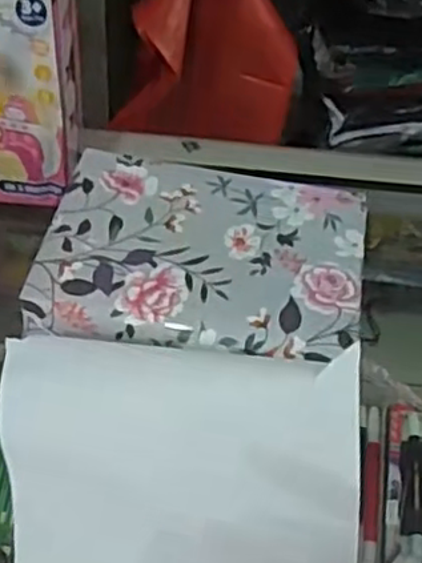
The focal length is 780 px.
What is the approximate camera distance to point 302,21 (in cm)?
130.5

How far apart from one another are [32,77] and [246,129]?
0.79 meters

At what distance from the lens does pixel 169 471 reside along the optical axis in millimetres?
329

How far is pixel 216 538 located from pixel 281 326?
9.4 centimetres

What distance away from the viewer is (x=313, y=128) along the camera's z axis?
4.519ft

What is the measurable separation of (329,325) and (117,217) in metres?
0.11

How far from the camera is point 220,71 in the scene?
1.17m

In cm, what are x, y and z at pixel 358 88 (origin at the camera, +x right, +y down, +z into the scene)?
(22.2, -29.0, 124.8)

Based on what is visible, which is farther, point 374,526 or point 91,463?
point 374,526

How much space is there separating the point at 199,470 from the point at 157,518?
2.8cm

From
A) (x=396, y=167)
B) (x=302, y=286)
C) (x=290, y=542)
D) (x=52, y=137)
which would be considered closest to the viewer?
(x=290, y=542)

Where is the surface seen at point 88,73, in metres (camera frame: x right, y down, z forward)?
(-0.174, -0.290, 1.132)

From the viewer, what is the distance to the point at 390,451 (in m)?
0.61

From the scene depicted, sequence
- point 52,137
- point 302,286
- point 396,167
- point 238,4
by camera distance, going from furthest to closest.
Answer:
point 238,4, point 396,167, point 52,137, point 302,286

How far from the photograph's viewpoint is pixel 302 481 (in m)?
0.32

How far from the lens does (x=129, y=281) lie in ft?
1.15

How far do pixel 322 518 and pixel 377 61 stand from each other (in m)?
1.02

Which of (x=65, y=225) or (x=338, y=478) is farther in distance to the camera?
(x=65, y=225)

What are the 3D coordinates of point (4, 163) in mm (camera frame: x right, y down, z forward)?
(-124, -70, 471)

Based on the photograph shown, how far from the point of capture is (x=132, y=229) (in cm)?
37.5

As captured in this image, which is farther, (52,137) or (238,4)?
(238,4)

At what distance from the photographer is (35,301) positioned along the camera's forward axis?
34.7 cm

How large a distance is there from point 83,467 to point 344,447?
0.372ft
